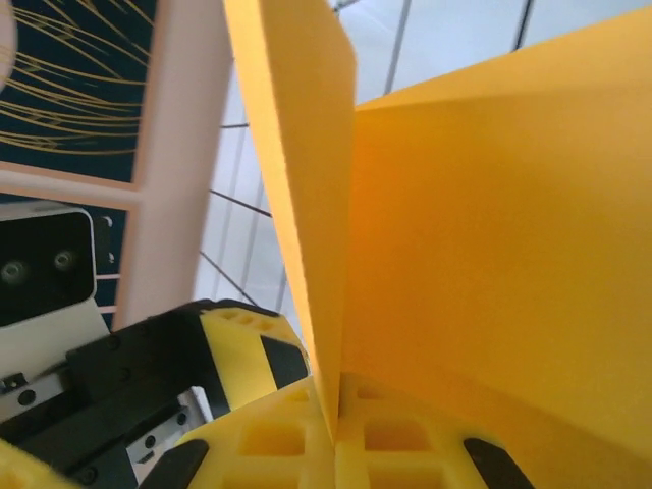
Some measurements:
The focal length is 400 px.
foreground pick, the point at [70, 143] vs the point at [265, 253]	the point at [265, 253]
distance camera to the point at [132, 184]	630 millimetres
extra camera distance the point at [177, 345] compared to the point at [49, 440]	56 millimetres
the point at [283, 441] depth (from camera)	71 millimetres
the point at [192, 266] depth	689 millimetres
